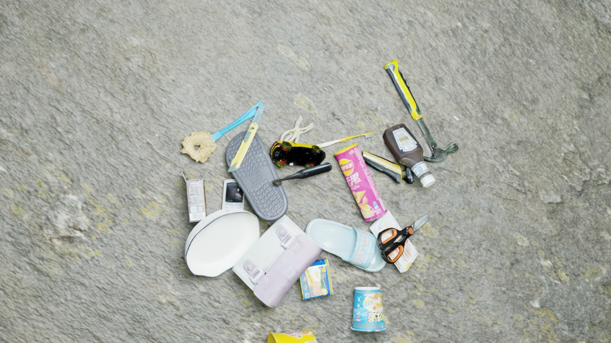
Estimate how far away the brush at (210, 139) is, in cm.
116.9
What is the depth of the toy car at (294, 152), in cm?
118.2
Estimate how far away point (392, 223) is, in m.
1.21
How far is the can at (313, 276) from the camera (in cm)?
118.6
